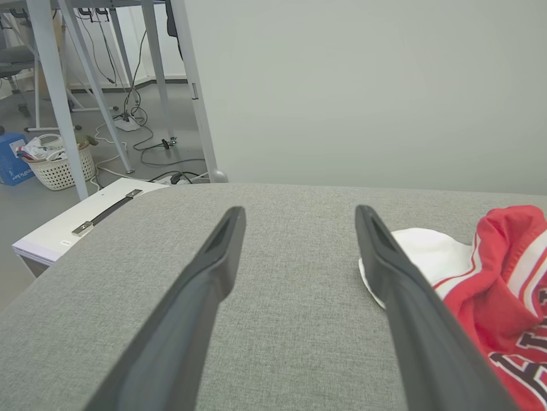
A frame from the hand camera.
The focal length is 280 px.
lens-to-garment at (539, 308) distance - 17.6 cm
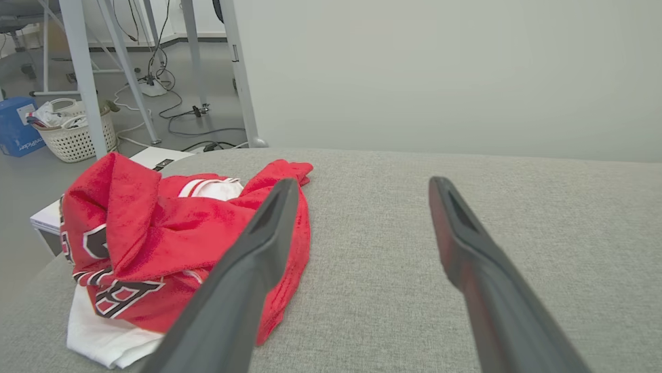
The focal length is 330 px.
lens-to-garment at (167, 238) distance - 23.9 cm
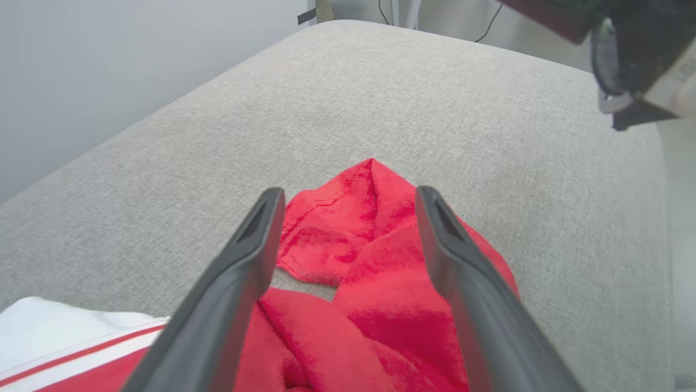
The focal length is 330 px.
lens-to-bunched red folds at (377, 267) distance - 18.7 cm
